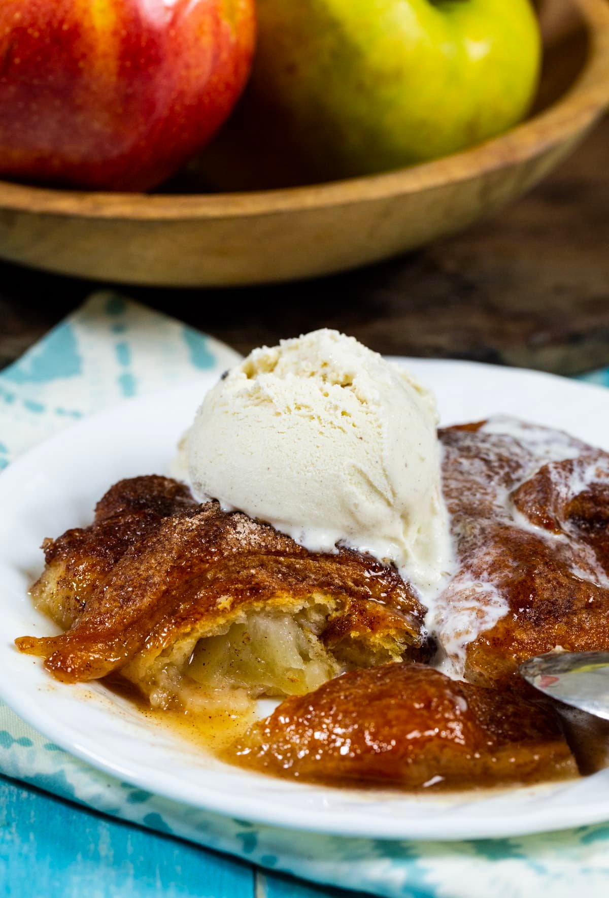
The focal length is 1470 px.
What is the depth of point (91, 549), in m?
0.333
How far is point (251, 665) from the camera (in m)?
0.320
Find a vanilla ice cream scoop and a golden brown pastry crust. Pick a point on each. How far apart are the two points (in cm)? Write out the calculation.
Vanilla ice cream scoop: pixel (326, 450), depth ≈ 33.7 cm
Golden brown pastry crust: pixel (200, 582), depth ≈ 32.0 cm
Difference in the image plane ≈ 4.0 cm
Depth difference = 33.7 − 32.0 = 1.7 cm
Straight-line distance = √(difference in the image plane² + depth difference²) = √(4.0² + 1.7²) = 4.3 cm
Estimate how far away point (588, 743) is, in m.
0.299
